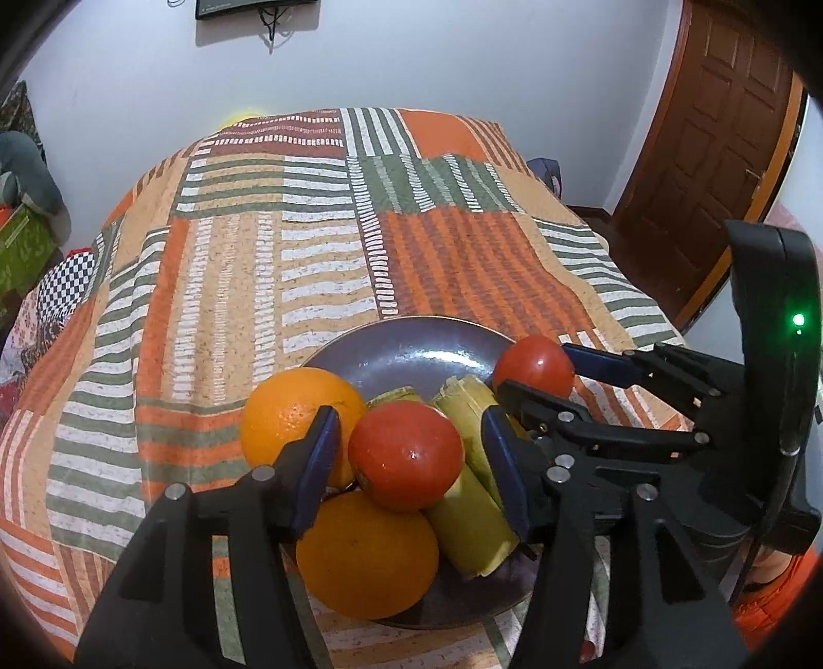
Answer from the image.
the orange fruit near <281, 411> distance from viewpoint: 4.8 inches
